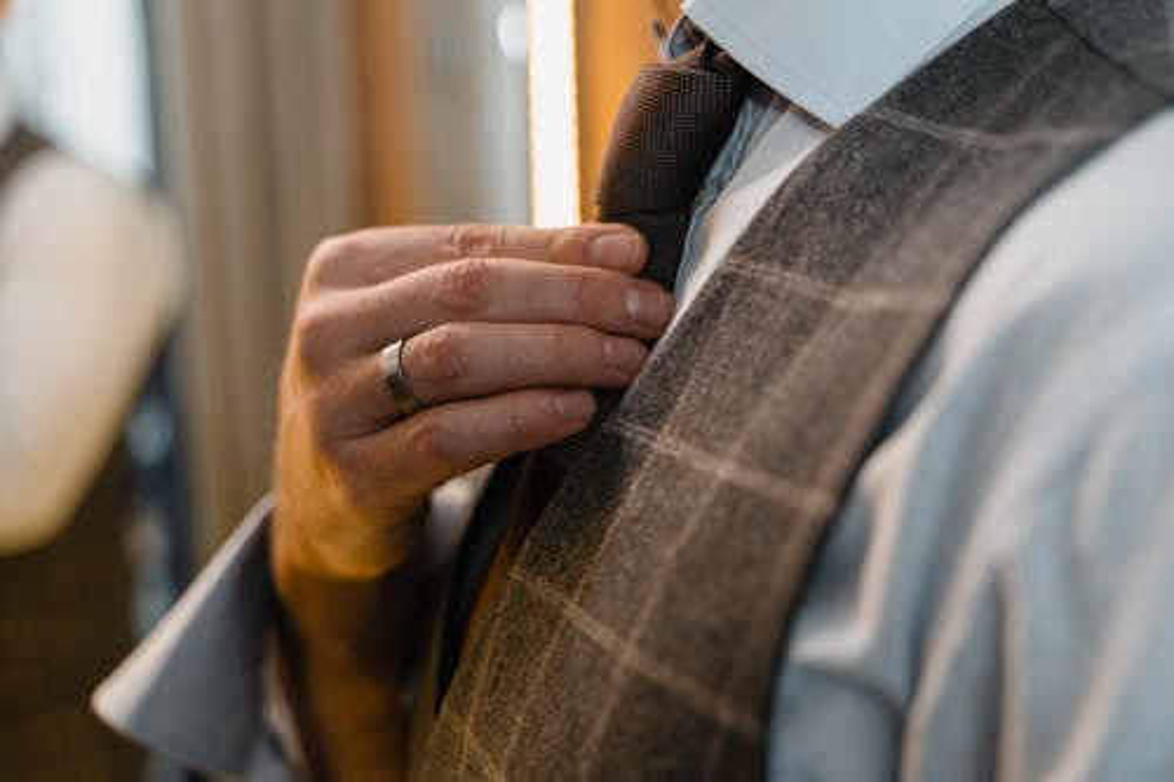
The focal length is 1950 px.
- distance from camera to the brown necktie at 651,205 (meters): 0.533
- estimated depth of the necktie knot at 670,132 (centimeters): 53.0
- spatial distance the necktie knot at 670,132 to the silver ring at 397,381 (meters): 0.102
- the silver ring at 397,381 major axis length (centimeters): 2.0
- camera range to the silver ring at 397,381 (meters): 0.543
